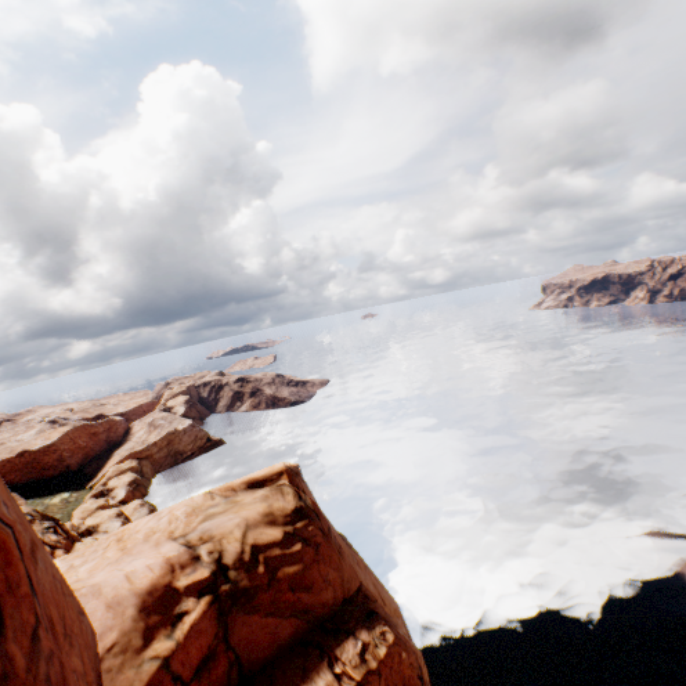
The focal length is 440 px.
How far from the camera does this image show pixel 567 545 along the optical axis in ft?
144

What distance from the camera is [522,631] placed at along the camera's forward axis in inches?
1362

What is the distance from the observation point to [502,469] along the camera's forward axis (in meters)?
61.5

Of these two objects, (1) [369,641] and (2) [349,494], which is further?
(2) [349,494]

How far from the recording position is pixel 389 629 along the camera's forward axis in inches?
688

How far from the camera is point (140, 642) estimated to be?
13.0m

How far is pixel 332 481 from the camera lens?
6692cm

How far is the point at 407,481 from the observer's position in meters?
62.6

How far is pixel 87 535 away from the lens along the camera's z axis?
188ft

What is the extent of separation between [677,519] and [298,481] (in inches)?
1624

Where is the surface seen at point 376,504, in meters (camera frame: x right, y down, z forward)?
(4.22, 21.27, 57.96)

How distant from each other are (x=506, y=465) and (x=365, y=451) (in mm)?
23430

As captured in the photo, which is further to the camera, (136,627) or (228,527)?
(228,527)

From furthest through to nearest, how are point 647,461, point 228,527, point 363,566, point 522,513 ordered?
point 647,461, point 522,513, point 363,566, point 228,527

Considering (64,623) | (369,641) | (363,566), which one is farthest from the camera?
(363,566)

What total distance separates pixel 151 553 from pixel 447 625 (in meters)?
29.0

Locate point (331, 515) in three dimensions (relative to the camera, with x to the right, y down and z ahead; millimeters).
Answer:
(-1717, 22566, 57090)

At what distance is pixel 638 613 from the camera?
34.7 m

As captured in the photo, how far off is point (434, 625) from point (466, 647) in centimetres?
313

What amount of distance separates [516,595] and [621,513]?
16.9 m

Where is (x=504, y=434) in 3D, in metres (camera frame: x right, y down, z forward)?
(25.61, 15.06, 73.17)

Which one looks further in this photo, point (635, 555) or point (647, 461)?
point (647, 461)

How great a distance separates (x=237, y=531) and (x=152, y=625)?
5.25 m
